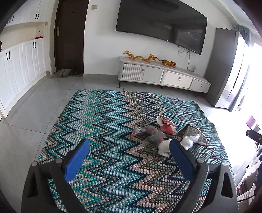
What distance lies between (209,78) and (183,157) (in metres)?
2.358

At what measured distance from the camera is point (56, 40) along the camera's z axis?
4.540 feet

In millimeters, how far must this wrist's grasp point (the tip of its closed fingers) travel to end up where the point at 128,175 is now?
107

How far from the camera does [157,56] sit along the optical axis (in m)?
1.430

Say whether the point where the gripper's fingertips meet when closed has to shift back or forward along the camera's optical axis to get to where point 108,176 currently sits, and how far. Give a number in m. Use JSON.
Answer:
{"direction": "forward", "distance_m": 0.036}

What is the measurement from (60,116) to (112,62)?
4.631 ft

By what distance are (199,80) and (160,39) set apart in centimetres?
99.8

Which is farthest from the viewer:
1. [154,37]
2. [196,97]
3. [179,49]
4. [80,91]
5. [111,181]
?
[196,97]

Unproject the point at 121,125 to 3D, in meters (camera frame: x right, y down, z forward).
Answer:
(-0.023, 0.043, 0.277)

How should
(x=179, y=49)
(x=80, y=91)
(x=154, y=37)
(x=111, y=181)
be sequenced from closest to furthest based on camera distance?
(x=111, y=181), (x=80, y=91), (x=154, y=37), (x=179, y=49)

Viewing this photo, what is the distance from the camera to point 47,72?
162.7cm

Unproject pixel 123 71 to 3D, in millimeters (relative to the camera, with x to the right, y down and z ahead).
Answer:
(-84, -517, 1280)

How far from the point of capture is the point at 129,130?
0.269 metres

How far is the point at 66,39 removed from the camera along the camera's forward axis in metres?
1.433

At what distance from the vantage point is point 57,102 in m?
1.034

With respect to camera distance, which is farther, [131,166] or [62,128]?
[62,128]

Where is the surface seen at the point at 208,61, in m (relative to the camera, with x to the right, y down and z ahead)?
(1.711, -1.059, 1.494)

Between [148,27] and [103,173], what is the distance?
165.3 centimetres

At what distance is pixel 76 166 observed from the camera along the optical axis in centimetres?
7.0

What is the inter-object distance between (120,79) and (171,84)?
0.815 m

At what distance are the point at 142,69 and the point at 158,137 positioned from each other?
123.7 cm

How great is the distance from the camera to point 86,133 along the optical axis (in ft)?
0.789

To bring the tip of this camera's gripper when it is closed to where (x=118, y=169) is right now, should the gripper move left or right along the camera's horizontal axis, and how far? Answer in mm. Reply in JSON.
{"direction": "left", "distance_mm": 24}

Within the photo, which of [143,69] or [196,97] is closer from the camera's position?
[143,69]

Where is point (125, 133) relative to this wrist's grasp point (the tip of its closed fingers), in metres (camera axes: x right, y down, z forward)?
(-0.011, 0.025, 0.130)

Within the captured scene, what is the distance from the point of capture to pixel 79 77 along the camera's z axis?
5.165ft
